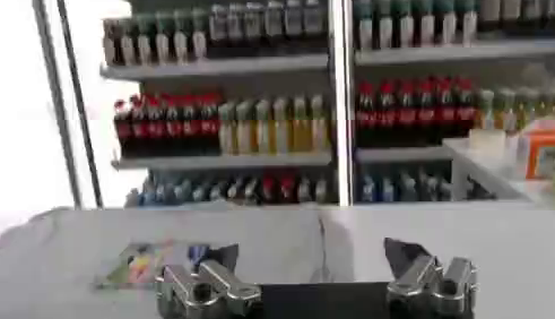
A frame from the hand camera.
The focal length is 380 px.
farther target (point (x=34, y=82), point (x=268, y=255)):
point (x=34, y=82)
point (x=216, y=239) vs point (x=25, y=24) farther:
point (x=25, y=24)
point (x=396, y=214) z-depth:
0.470 m
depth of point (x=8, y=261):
0.449 m
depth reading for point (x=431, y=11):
1.067 m
